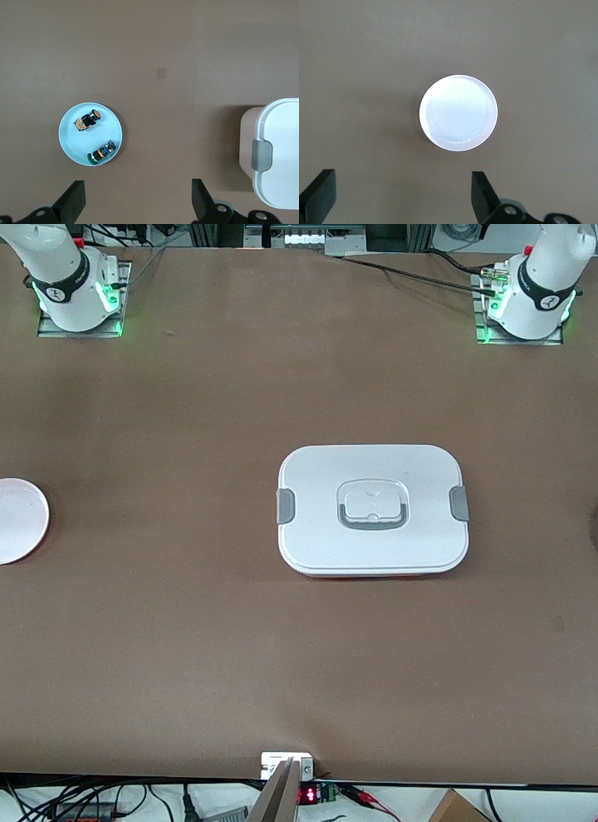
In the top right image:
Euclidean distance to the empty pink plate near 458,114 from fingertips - 41.5 cm
